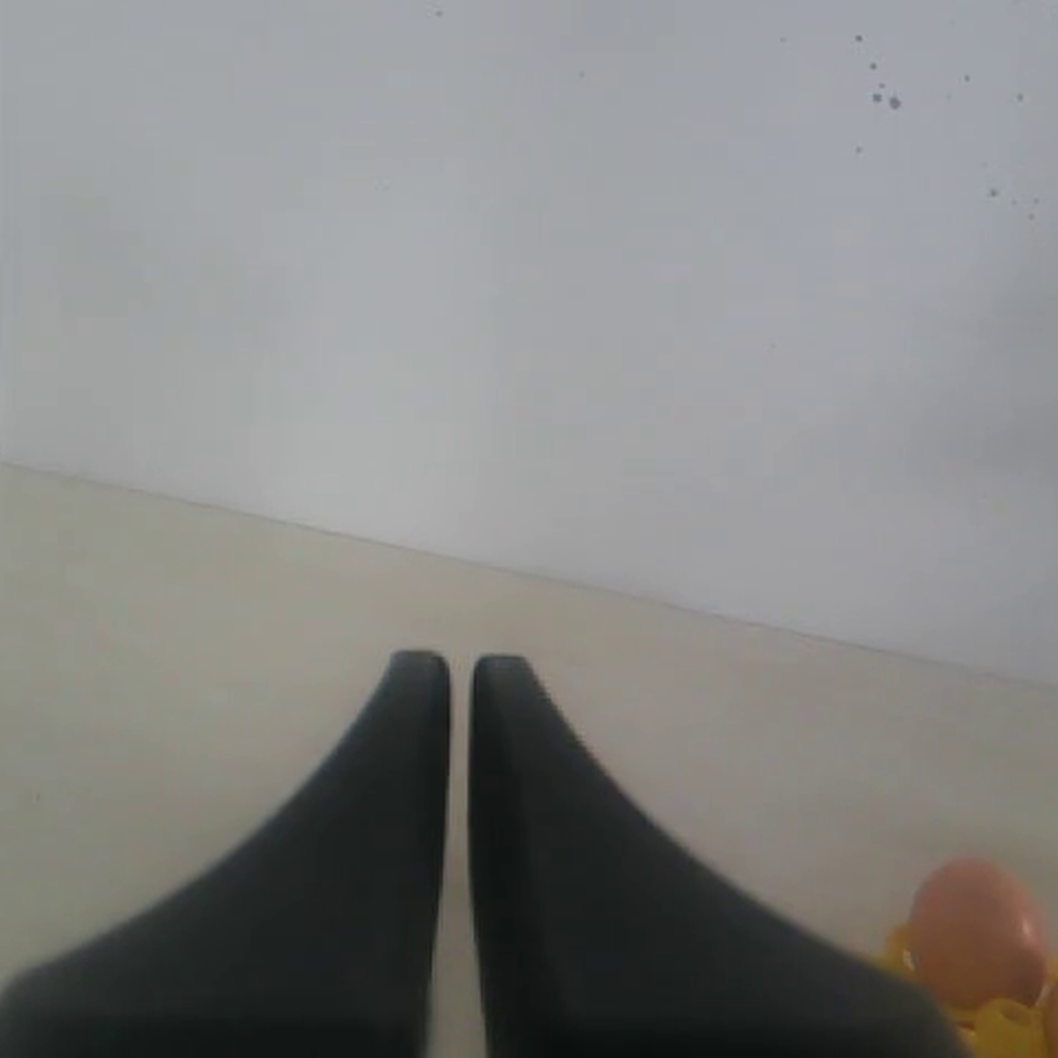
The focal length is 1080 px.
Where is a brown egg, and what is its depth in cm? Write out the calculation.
Location: (973, 926)
Edges: (970, 858), (981, 1003)
Span in the image = √((981 − 970)² + (1003 − 858)²) = 145 px
True span ≈ 4.9 cm
Depth = focal length × true span ÷ span in the image = 1080 × 4.9 ÷ 145 = 36.5 cm
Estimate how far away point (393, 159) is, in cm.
64.3
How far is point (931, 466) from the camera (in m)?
0.637
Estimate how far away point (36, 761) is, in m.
0.474
